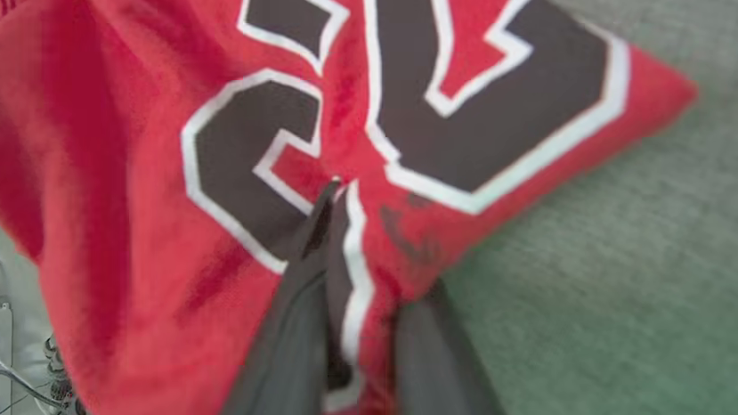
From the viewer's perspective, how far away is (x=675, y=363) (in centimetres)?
8.2

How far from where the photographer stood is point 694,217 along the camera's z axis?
7.9 cm

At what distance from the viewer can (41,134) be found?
128mm

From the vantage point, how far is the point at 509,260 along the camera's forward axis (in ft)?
0.309

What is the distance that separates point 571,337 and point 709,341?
23 mm

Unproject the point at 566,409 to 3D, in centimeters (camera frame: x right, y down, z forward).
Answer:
(3.9, 4.0, 9.1)

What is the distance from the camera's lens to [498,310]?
0.316 feet

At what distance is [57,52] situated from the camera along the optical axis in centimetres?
12.8

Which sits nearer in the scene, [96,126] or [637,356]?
[637,356]

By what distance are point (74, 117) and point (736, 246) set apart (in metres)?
0.168

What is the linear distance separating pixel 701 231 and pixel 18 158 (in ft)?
0.580

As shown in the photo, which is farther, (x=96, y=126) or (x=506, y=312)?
(x=96, y=126)

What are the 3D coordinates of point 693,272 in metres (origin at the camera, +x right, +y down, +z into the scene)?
(0.058, 0.011, 0.079)

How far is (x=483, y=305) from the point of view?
0.320 ft

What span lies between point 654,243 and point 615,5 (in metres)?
0.046

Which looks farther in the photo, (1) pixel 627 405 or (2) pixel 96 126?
(2) pixel 96 126

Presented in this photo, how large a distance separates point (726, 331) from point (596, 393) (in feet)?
0.083

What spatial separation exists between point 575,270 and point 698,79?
42 millimetres

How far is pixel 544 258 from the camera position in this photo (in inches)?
3.58

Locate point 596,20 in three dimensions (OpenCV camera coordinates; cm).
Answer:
(4.5, -3.7, 8.4)

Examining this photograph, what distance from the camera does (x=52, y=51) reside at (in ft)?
0.420
